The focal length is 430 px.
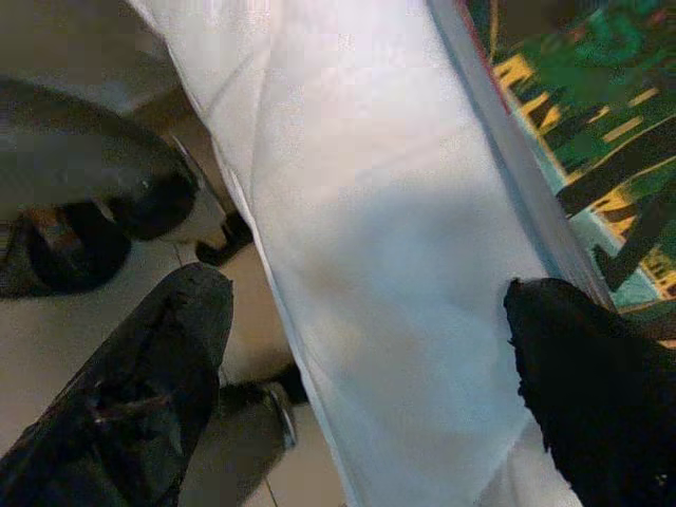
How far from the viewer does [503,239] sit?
107 millimetres

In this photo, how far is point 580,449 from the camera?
74mm

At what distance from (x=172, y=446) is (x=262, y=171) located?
0.10 m

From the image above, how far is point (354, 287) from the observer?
0.416 ft

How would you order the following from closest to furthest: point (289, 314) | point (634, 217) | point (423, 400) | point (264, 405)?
point (634, 217)
point (423, 400)
point (289, 314)
point (264, 405)

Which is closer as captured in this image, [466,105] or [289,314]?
[466,105]

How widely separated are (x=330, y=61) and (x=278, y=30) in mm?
23

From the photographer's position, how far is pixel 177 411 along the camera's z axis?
0.07 m

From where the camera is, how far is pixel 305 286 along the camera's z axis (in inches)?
5.45

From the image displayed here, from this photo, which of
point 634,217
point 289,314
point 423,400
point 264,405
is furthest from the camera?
point 264,405

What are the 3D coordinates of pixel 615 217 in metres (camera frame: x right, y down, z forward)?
(0.062, -0.007, 0.094)

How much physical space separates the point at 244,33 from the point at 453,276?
10.3cm

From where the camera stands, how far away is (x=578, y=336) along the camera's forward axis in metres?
0.08

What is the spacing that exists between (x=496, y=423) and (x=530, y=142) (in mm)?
70

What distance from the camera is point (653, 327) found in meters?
0.09

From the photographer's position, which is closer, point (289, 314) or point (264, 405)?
point (289, 314)

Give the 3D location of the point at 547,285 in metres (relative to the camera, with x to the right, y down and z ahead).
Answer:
(0.045, 0.008, 0.091)

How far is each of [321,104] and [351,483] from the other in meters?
0.12

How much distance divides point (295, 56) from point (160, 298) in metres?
0.09

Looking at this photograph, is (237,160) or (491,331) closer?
(491,331)

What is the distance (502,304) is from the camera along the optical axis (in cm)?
10.9

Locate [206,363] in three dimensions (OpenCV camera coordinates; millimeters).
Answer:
(-25, 22, 81)

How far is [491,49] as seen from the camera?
10.4cm
